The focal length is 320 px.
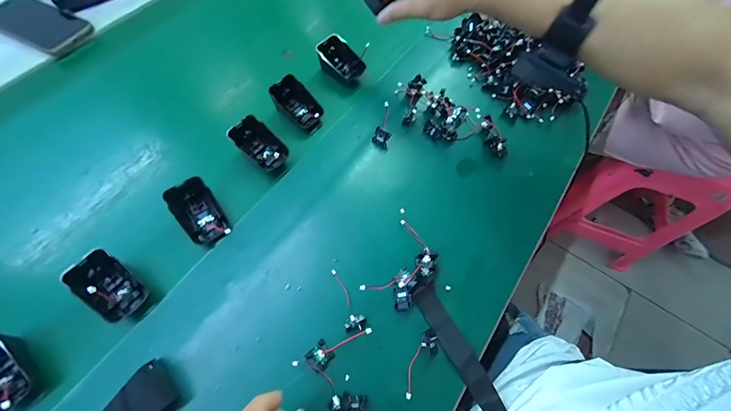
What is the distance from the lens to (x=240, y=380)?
30.0cm

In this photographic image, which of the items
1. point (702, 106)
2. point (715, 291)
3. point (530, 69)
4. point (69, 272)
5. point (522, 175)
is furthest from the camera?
point (715, 291)

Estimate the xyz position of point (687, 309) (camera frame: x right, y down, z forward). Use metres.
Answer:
(1.106, 0.357, 1.083)

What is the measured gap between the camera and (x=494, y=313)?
1.124ft

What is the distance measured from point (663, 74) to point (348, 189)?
318 millimetres

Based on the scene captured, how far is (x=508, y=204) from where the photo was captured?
407 mm

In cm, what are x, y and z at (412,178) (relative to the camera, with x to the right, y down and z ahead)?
(6.0, -3.5, 40.5)

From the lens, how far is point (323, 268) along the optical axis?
1.146 feet

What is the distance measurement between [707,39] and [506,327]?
384 millimetres

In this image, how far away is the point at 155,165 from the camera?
1.294 feet

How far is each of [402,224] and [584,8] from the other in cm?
27.1

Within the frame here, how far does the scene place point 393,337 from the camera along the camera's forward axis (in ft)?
1.075

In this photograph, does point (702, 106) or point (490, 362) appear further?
point (490, 362)

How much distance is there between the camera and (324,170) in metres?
0.411

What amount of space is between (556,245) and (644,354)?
424 mm

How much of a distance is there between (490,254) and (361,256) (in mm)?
154

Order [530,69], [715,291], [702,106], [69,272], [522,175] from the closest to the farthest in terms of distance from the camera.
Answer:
[702,106] < [69,272] < [530,69] < [522,175] < [715,291]

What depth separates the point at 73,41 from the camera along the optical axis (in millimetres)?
480

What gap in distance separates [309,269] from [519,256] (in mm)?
250

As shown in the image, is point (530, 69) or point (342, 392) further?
point (530, 69)

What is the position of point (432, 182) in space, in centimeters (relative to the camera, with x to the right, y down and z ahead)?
(8.7, -2.9, 40.7)

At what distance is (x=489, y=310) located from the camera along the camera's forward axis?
0.343 meters
